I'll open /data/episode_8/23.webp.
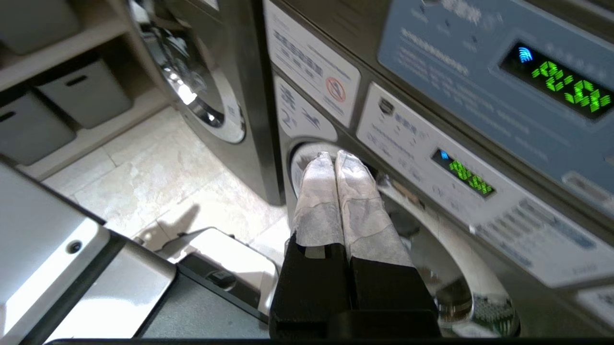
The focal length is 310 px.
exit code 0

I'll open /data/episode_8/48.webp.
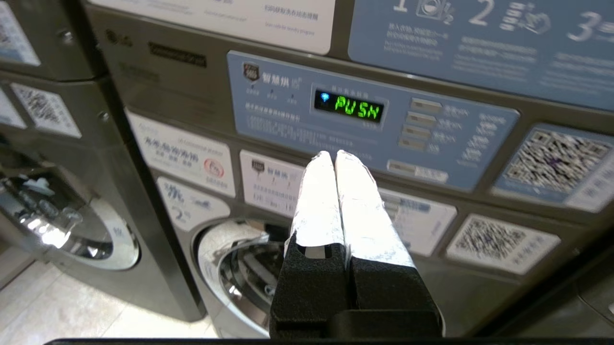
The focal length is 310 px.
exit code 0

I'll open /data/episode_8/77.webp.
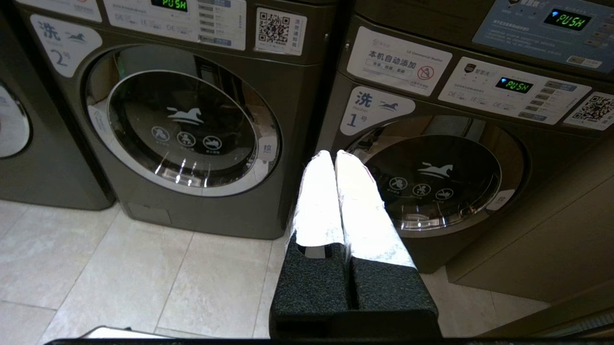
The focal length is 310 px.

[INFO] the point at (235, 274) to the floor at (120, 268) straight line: 0.4 metres
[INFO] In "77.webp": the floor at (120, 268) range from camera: 1.2 metres
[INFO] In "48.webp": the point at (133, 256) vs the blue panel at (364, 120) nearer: the blue panel at (364, 120)
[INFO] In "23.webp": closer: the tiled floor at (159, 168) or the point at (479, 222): the point at (479, 222)
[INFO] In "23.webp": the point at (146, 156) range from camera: 1.4 metres
